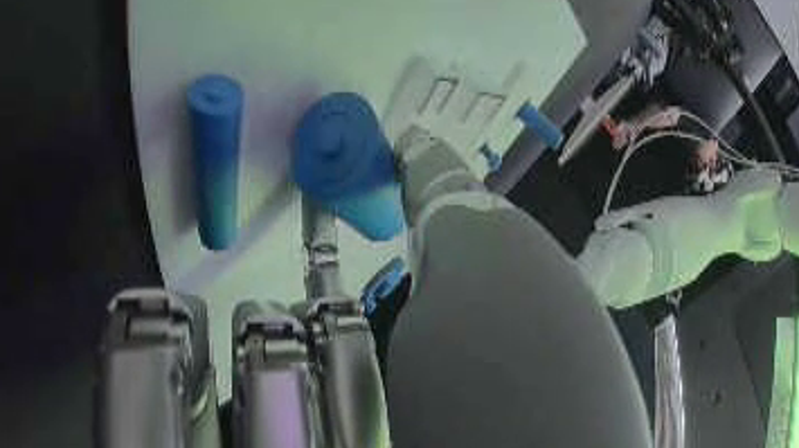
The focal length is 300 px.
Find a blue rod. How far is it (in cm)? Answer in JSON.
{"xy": [214, 158], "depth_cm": 7.1}
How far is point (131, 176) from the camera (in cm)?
7.3
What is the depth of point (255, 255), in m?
0.151
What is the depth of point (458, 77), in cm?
13.2
